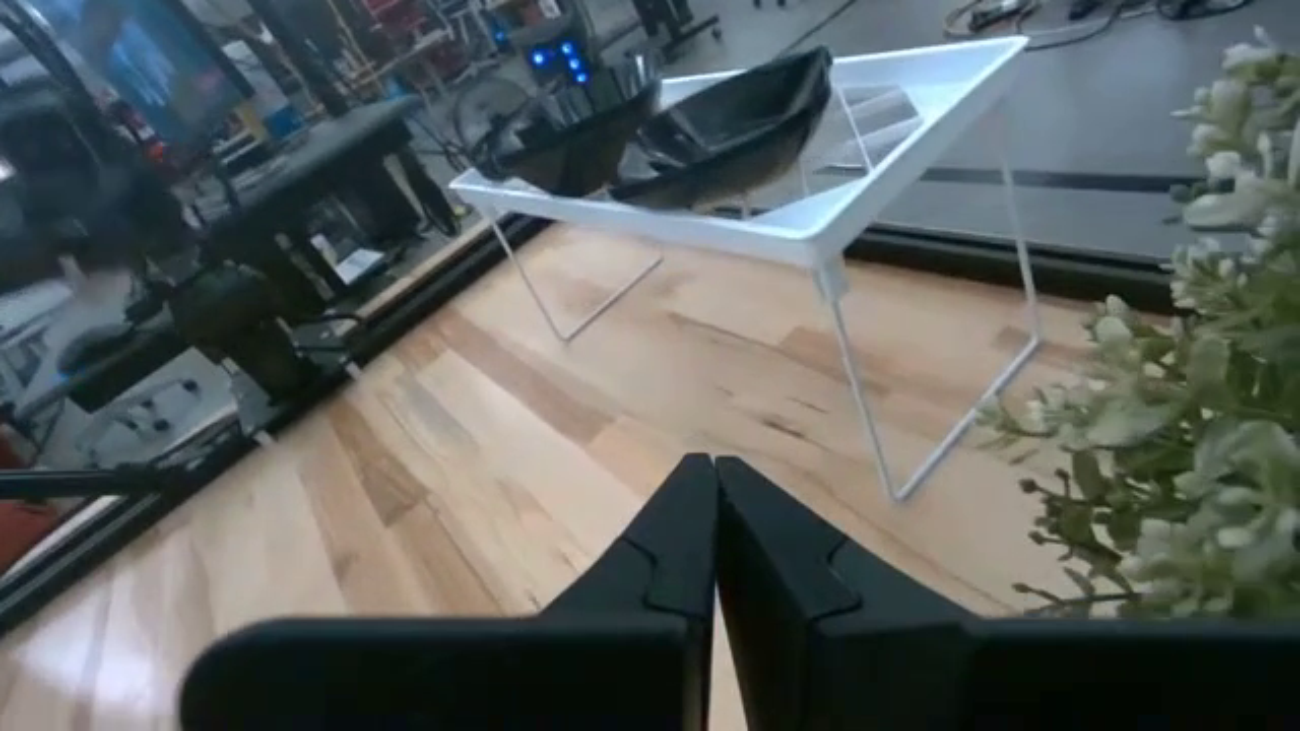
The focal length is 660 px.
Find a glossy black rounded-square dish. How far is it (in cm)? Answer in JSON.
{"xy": [679, 171], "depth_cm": 24.9}
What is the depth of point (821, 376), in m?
0.387
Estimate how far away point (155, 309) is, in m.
0.578
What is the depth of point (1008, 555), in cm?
25.9
